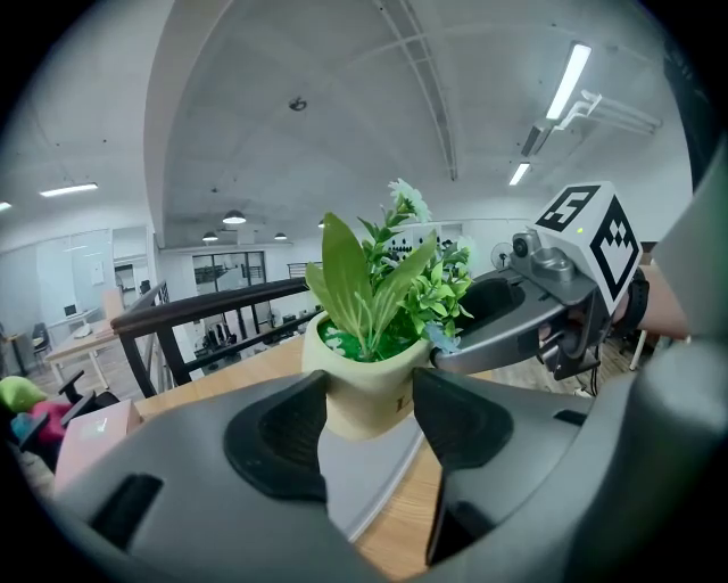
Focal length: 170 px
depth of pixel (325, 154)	332.3 cm
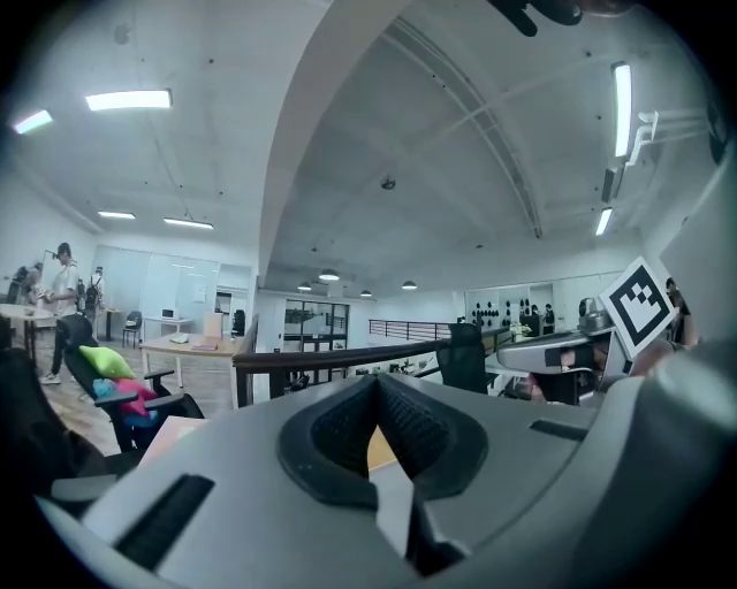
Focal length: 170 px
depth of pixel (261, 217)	160.7 cm
